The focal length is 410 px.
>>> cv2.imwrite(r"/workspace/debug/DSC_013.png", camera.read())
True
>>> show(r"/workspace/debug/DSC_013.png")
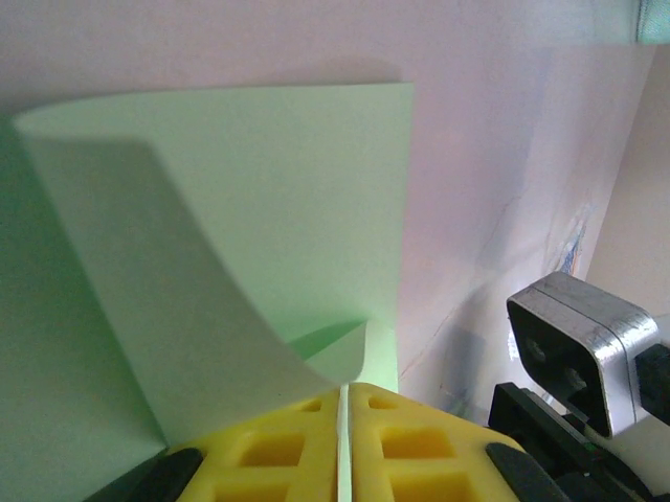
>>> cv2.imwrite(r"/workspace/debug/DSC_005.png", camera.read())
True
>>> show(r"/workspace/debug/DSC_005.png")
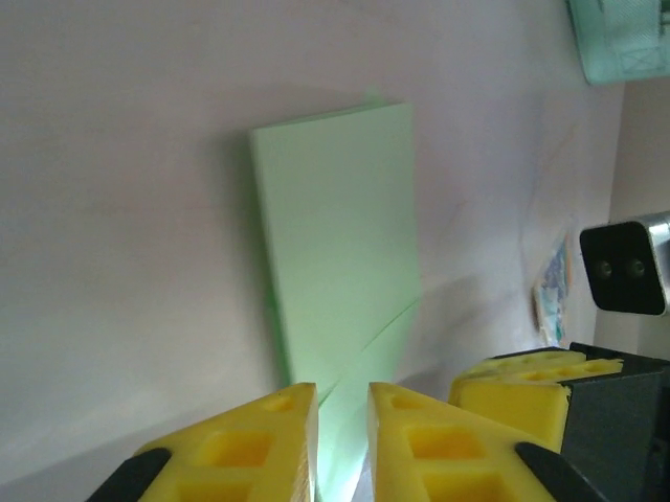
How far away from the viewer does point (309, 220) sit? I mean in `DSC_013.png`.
By my estimate, point (309, 220) is 7.4 centimetres from the camera.

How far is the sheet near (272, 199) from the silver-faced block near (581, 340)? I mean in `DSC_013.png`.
The straight-line distance between the sheet near (272, 199) and the silver-faced block near (581, 340) is 10.5 centimetres.

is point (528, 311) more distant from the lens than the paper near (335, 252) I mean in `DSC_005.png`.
yes

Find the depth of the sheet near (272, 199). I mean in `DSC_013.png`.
The sheet near (272, 199) has a depth from the camera of 6.6 centimetres.

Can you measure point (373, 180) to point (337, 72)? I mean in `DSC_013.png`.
The distance separating point (373, 180) and point (337, 72) is roughly 2.4 centimetres.

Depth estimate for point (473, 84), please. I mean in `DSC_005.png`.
Relative to the camera, point (473, 84) sits at a depth of 23.2 centimetres.

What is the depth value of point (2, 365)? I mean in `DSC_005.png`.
The image puts point (2, 365) at a depth of 9.3 centimetres.

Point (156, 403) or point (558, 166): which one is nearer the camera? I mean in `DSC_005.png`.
Comparing point (156, 403) and point (558, 166), the smaller distance from the camera belongs to point (156, 403).

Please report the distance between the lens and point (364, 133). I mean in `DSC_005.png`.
The camera sees point (364, 133) at a depth of 17.2 centimetres.

